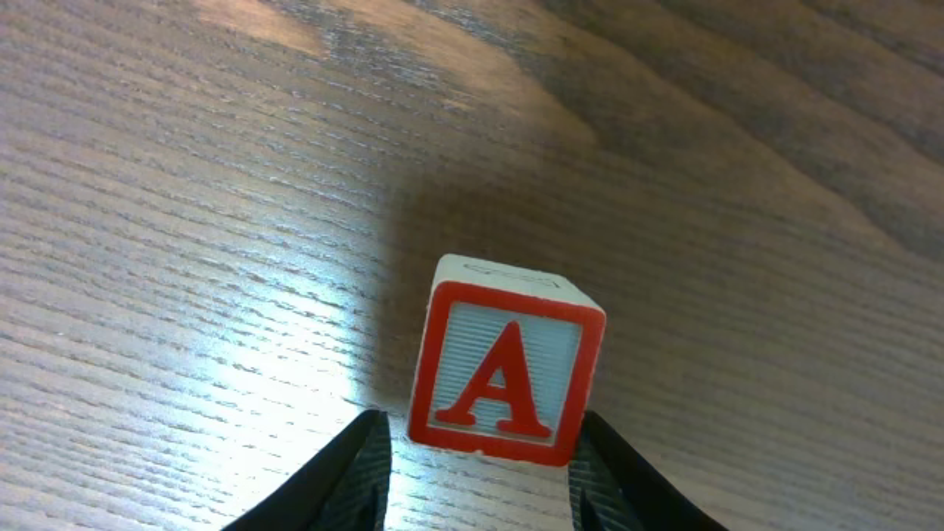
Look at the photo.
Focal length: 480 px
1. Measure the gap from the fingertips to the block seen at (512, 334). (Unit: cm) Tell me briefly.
approx 2.8 centimetres
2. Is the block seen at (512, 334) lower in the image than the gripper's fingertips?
no
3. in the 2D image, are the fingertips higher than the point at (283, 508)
yes
